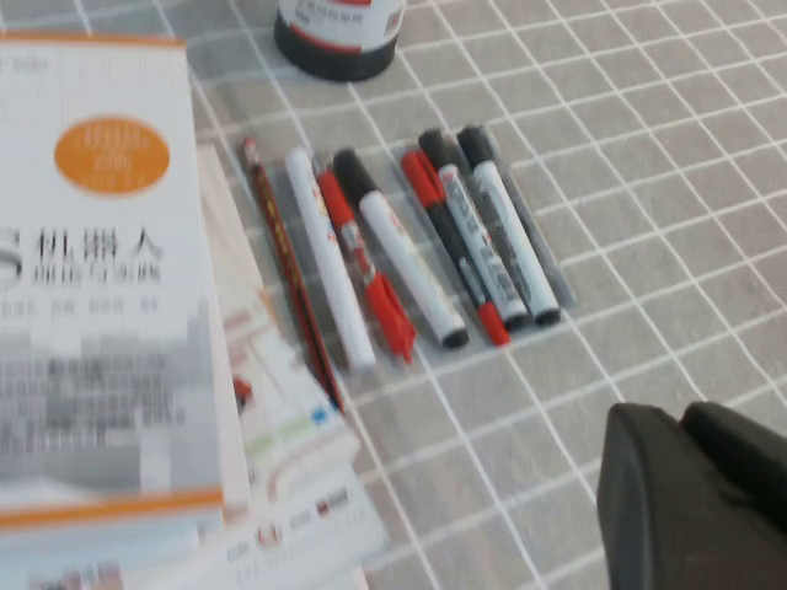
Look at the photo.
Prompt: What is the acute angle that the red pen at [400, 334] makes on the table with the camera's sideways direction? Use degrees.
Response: roughly 64 degrees

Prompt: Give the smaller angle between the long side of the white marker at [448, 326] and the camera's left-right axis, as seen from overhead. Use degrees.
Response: roughly 60 degrees

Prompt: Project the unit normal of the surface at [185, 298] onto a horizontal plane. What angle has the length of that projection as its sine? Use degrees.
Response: roughly 3 degrees

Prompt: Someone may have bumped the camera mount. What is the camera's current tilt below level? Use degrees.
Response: roughly 57 degrees

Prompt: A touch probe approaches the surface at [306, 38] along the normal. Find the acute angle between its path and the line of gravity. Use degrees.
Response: roughly 84 degrees

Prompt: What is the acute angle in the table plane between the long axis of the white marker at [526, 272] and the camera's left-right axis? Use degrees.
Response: roughly 73 degrees

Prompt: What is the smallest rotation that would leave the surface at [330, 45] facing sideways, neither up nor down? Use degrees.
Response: roughly 6 degrees

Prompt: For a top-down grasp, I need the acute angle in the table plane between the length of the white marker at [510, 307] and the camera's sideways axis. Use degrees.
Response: roughly 69 degrees

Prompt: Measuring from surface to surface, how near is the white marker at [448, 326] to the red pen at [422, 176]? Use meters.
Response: roughly 0.016m

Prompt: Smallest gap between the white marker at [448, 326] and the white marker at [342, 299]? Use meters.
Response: roughly 0.014m

